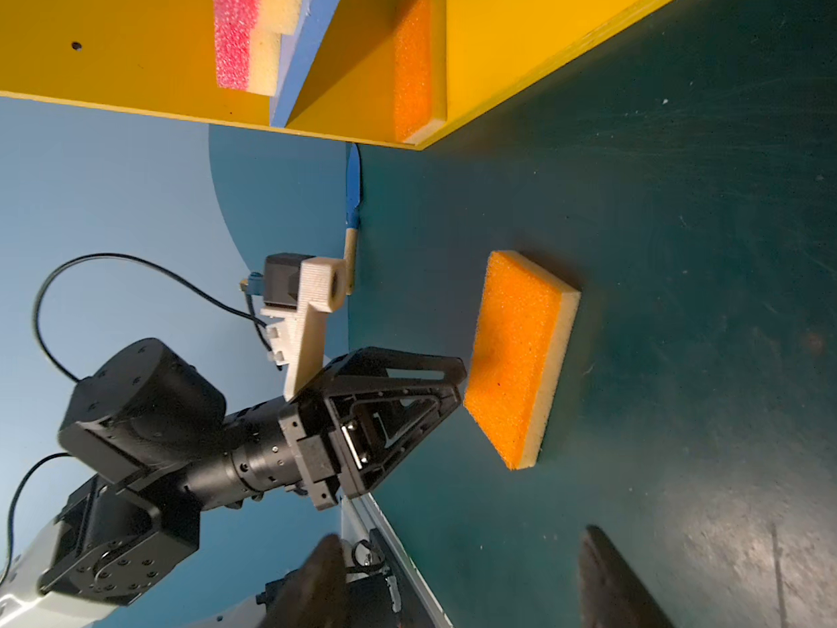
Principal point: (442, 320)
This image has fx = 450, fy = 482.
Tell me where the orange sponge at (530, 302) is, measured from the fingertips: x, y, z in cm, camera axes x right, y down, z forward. (4.8, -4.7, 17.5)
